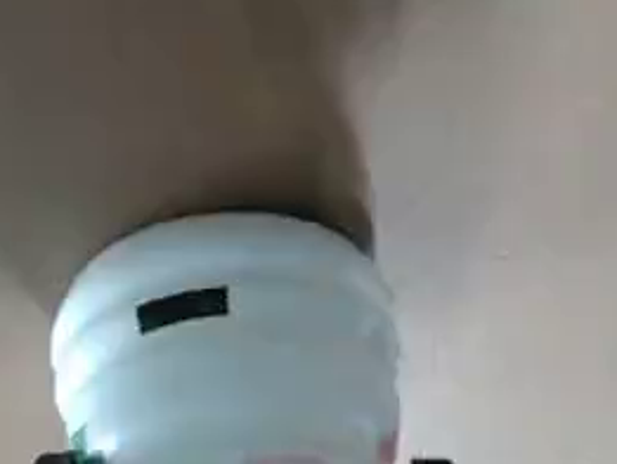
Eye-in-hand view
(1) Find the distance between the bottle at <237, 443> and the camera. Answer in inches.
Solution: 5.2
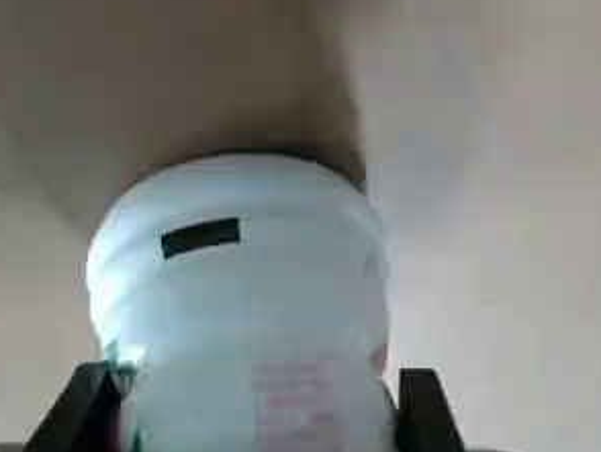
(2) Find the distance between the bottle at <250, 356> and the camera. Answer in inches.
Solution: 5.3
